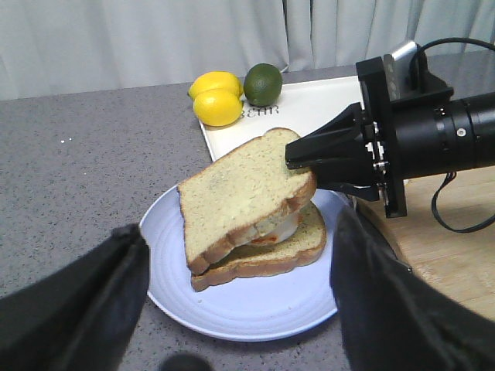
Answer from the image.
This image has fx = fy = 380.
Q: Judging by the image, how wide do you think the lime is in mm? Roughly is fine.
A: 64 millimeters, roughly.
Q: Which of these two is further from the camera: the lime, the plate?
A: That's the lime.
